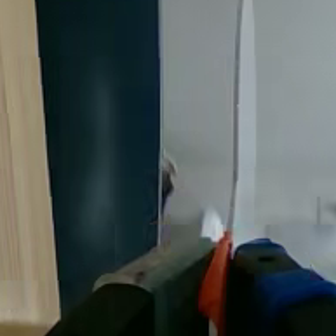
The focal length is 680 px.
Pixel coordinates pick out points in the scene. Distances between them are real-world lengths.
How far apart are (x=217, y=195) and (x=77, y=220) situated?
2.259m

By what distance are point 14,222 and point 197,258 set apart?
0.396 metres

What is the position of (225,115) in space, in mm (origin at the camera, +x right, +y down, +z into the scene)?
(207, -182, 2445)

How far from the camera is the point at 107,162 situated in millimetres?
609

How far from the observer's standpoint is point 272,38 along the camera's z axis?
1958mm

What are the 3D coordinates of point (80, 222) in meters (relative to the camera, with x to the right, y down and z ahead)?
(-0.073, 0.048, 0.608)

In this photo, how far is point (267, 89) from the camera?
2245 millimetres

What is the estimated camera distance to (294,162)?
2760 millimetres

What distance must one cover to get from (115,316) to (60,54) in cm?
48.7

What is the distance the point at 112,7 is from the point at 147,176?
151mm

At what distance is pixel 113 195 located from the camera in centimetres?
62.2

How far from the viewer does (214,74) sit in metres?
2.193

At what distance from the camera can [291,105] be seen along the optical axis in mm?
2312

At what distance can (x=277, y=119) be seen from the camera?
7.967ft

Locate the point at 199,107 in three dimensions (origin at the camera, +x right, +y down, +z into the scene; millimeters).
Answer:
(114, -207, 2417)

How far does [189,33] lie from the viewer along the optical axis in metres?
1.999

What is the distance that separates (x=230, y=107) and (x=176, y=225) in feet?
2.106
